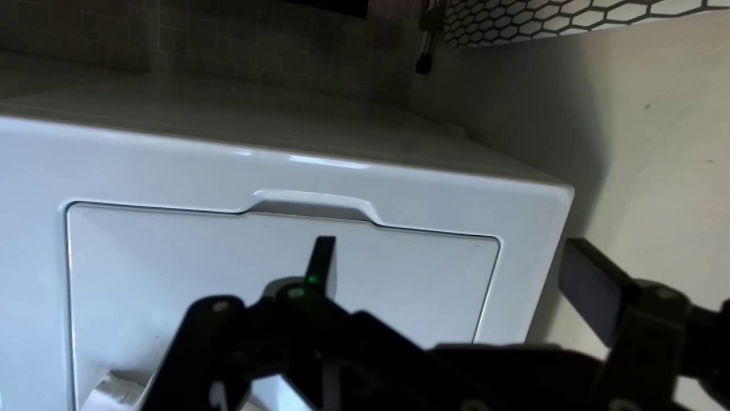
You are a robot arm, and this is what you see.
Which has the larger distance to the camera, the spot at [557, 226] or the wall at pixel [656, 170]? That's the spot at [557, 226].
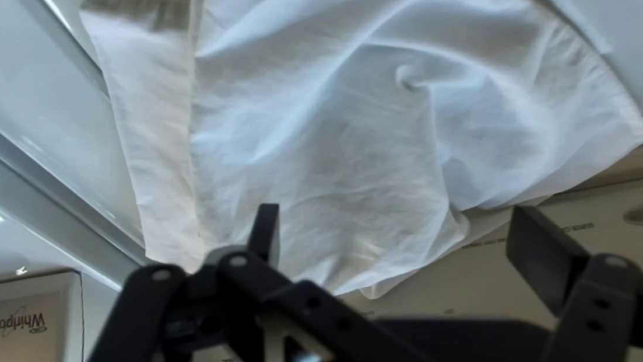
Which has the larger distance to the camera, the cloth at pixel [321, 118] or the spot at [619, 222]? That's the spot at [619, 222].
